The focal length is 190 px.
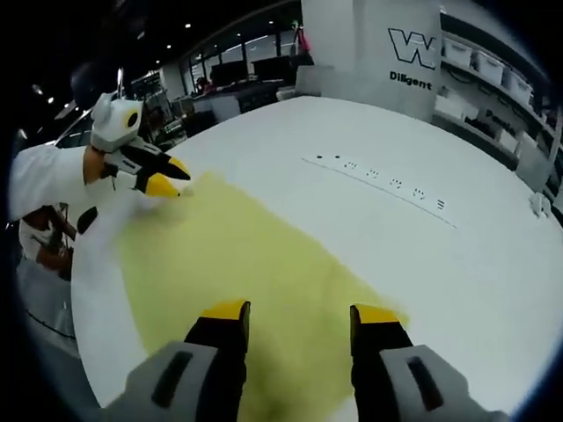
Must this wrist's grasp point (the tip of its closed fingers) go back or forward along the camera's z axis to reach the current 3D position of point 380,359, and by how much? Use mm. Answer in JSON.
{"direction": "back", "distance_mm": 79}

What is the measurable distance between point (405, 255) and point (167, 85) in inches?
245.57

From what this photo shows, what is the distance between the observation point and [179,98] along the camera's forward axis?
3.812m

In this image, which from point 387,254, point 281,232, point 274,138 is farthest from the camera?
point 274,138

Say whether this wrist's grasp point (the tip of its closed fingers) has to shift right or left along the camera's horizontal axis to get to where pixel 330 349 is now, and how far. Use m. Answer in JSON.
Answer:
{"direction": "right", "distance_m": 0.019}

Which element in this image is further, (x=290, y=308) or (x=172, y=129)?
(x=172, y=129)

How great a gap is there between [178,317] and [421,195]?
0.358 meters

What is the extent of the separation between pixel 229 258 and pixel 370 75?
8.457ft

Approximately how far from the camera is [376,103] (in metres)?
0.699

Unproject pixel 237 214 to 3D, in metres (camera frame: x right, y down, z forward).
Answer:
(-0.070, -0.007, 0.234)

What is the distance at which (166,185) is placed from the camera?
0.203m

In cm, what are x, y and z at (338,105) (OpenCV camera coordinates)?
(19.4, -48.4, 65.3)

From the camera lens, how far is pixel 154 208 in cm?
26.7

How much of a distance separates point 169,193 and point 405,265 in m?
0.299

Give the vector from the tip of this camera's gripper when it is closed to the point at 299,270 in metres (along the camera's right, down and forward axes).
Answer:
(-0.004, -0.007, 0.047)

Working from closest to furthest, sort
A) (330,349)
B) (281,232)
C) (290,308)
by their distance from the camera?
(330,349) → (290,308) → (281,232)

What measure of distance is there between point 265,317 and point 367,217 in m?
0.163

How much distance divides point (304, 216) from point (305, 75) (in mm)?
2287

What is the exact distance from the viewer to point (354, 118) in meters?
0.508

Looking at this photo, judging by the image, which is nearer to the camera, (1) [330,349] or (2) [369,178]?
(1) [330,349]

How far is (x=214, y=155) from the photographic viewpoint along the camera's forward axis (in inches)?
15.09

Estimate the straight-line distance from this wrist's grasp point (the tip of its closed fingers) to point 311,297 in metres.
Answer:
0.030

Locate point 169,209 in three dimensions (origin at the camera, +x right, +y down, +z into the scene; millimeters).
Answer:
(-202, -18, 258)

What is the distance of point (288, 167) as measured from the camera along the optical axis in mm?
307

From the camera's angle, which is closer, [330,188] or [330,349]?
[330,349]

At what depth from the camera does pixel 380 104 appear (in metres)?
0.692

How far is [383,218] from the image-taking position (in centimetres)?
21.3
